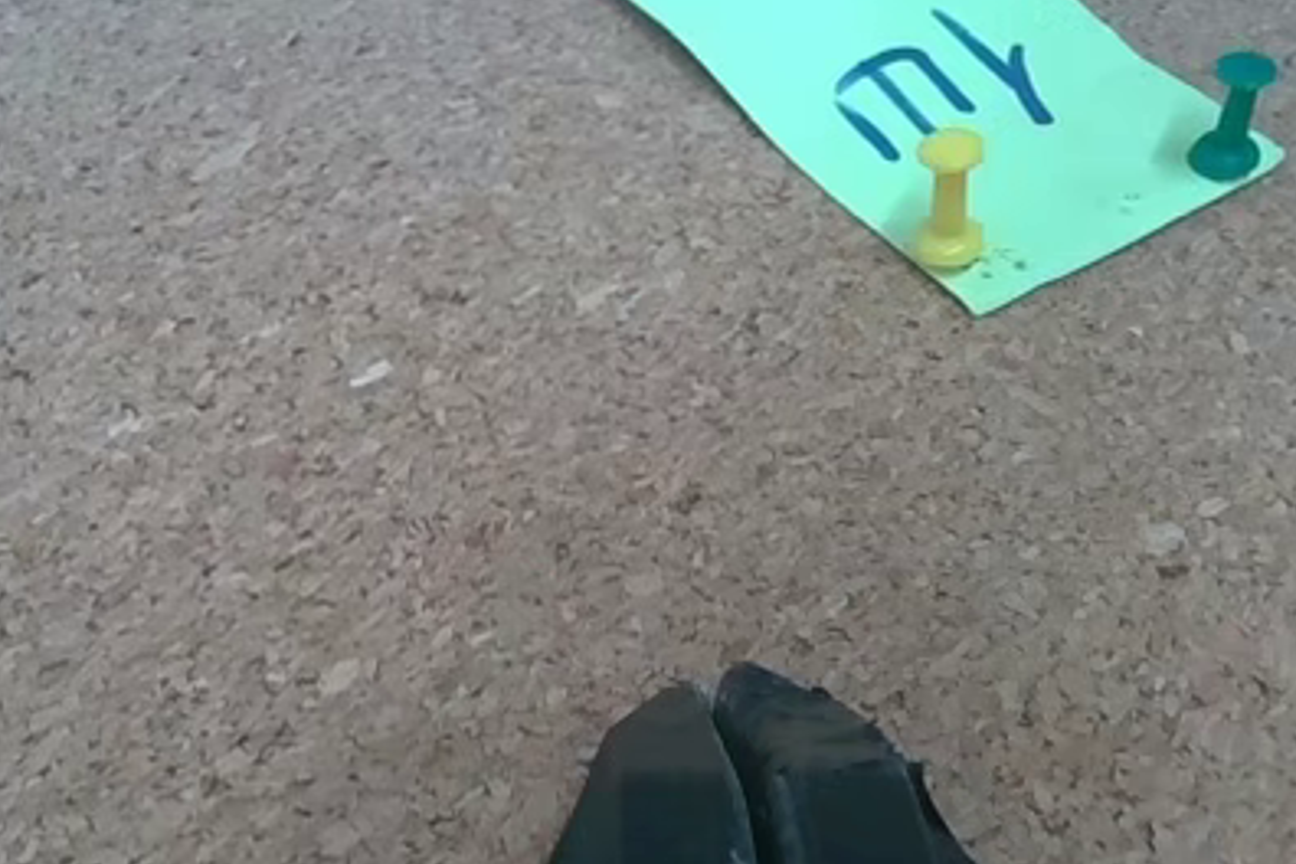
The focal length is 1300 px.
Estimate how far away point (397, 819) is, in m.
0.103
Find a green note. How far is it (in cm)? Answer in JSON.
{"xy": [882, 8], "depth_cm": 17.2}
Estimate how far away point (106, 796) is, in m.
0.103
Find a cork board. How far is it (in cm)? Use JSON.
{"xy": [129, 580], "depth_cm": 11.5}
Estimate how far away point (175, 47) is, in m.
0.163
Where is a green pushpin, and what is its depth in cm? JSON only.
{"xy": [1242, 116], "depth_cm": 15.0}
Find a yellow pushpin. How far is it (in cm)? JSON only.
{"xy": [950, 194], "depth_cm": 13.8}
